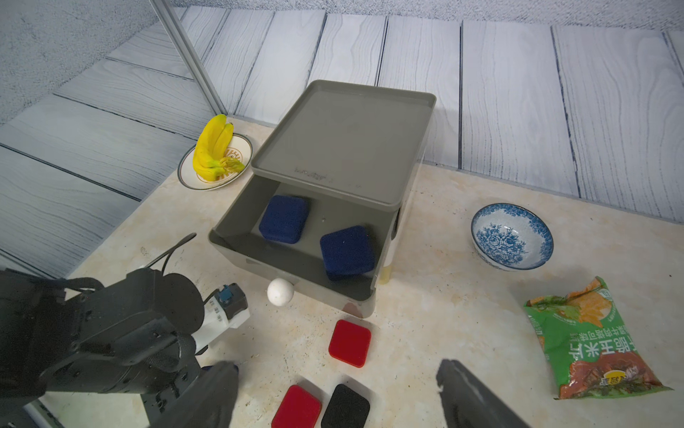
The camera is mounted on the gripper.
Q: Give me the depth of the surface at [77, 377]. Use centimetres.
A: The range from the camera to the surface at [77, 377] is 18.9 centimetres.
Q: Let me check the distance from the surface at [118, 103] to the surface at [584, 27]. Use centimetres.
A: The segment joining the surface at [118, 103] and the surface at [584, 27] has a length of 88.0 centimetres.
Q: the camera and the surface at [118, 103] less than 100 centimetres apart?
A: Yes
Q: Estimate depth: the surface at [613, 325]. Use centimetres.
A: Measured from the camera, the surface at [613, 325] is 31.0 centimetres away.
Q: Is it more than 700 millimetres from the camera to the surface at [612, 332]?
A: No
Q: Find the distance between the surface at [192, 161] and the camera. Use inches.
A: The distance from the camera to the surface at [192, 161] is 22.7 inches.
